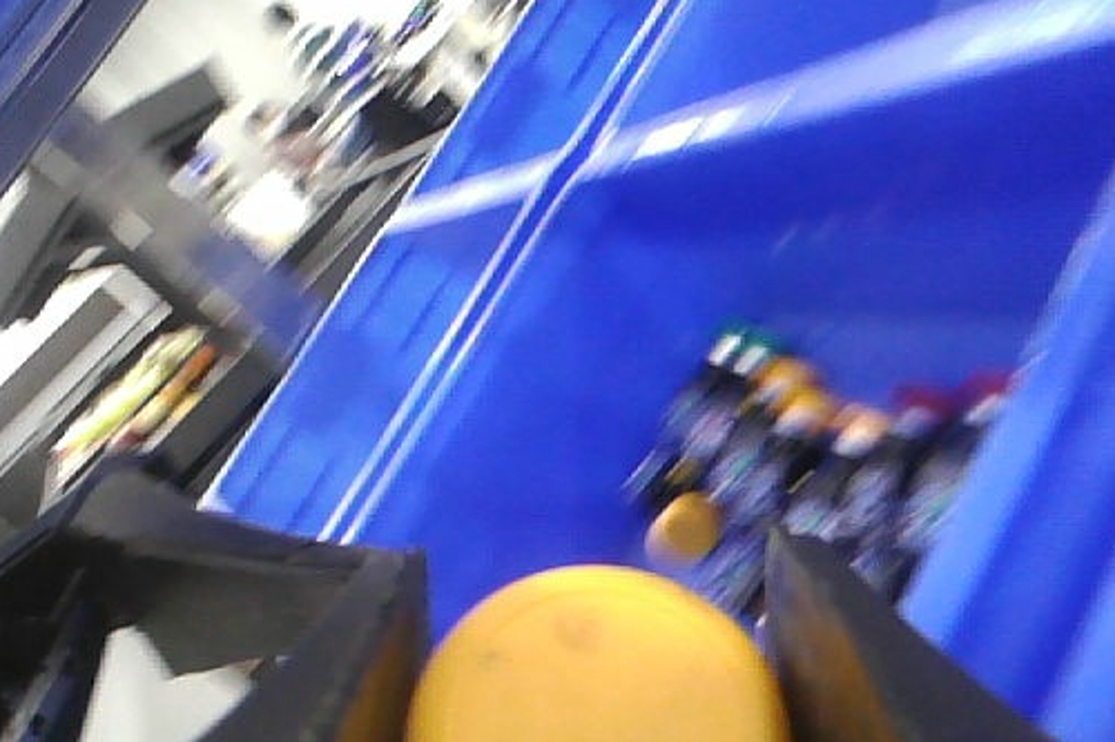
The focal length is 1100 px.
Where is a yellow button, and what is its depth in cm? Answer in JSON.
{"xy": [596, 729], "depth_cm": 9.7}
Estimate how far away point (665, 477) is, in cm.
63.6
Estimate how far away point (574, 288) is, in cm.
66.0
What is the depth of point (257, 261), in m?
1.061
